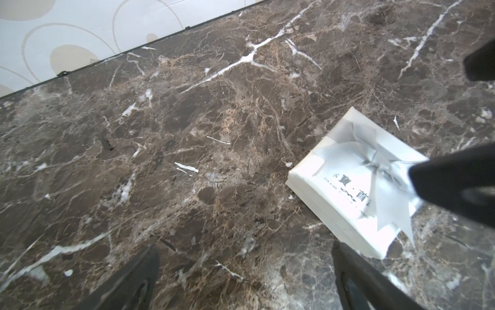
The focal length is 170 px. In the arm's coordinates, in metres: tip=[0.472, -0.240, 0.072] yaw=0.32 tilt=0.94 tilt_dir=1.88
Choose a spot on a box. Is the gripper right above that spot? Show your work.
Box: pixel (348, 182)
Spot straight below the gripper: (245, 250)
Error right in the picture ≈ 0.077 m
Error up in the picture ≈ 0.043 m
Picture right, in the arm's axes = (cos(yaw), sin(yaw)) = (cos(0.32), sin(0.32)) = (0.949, 0.315)
Picture up, in the arm's axes = (-sin(yaw), cos(yaw)) = (-0.315, 0.949)
Move = error right × picture right + error up × picture up = 0.077 × (0.949, 0.315) + 0.043 × (-0.315, 0.949) = (0.060, 0.065) m
New position = tip + move = (0.472, -0.240) + (0.060, 0.065) = (0.532, -0.175) m
Distance to move = √(0.060² + 0.065²) = 0.088 m
Lined up (within 0.02 m)? 0.088 ≥ 0.02, so no
